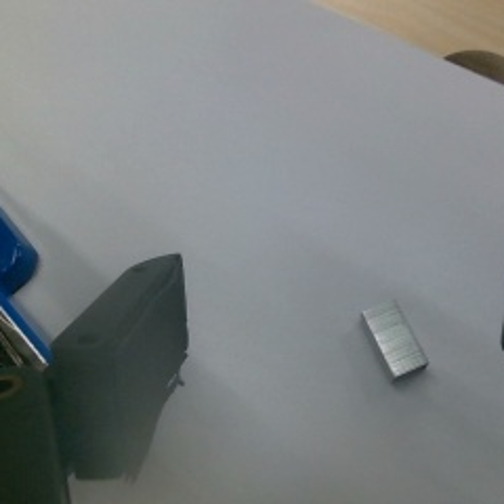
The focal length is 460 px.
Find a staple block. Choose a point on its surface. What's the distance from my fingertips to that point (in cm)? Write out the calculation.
Where the fingertips would meet: pixel (339, 277), depth ≈ 11.2 cm
Staple block: pixel (393, 339), depth ≈ 14.9 cm
Ahead = object depth - fingertip depth = 14.9 - 11.2 = 3.7 cm
Right of the fingertips ≈ 2.1 cm
Down from the fingertips ≈ 2.2 cm
Straight-line distance = √(ahead² + right² + down²) = √(3.7² + 2.1² + 2.2²) = 4.8 cm
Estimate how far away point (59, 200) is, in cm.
19.5
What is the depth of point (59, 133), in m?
0.214
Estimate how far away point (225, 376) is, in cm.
15.3
